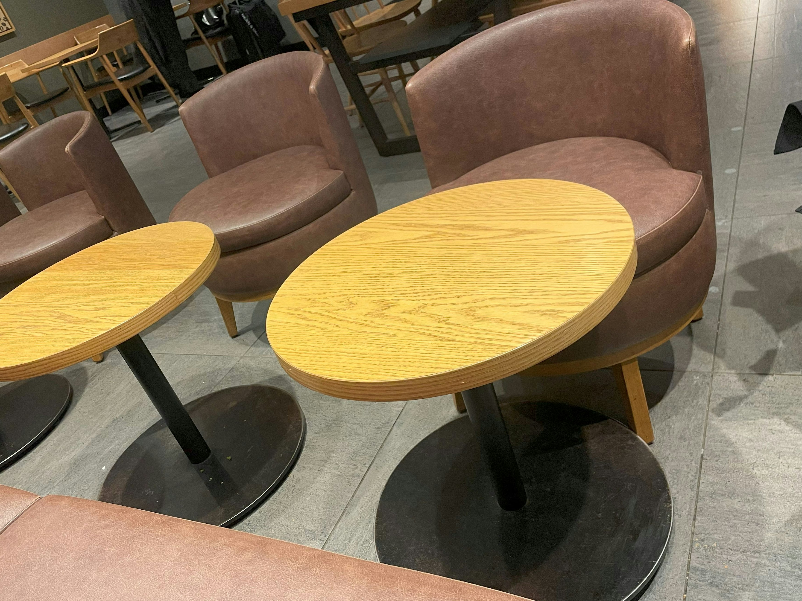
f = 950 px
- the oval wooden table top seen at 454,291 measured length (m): 0.6
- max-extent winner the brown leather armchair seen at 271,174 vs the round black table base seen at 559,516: brown leather armchair
